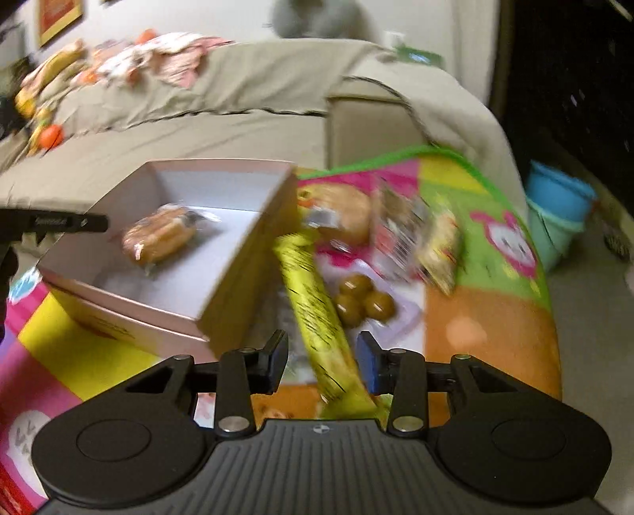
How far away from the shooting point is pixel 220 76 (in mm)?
881

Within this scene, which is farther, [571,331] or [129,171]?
[571,331]

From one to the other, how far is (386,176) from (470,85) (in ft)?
1.550

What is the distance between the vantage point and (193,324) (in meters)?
0.142

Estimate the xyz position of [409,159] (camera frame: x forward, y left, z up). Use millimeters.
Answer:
(380, -123, 150)

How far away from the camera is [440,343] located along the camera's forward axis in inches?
8.09

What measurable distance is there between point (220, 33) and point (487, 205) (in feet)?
4.050

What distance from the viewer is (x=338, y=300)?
225 mm

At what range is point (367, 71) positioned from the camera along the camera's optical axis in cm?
41.3

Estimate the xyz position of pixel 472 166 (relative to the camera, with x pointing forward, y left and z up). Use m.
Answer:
(0.360, -0.212, 0.142)

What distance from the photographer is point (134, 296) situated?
23.6 cm

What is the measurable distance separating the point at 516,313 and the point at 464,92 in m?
0.386

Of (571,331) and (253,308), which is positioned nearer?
(253,308)

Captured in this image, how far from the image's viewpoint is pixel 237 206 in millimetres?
326

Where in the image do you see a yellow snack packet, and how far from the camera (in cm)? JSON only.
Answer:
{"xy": [317, 312], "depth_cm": 17.8}

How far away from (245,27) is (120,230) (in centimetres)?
109.4

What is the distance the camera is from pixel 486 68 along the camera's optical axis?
501 millimetres

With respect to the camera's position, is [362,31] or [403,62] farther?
[362,31]
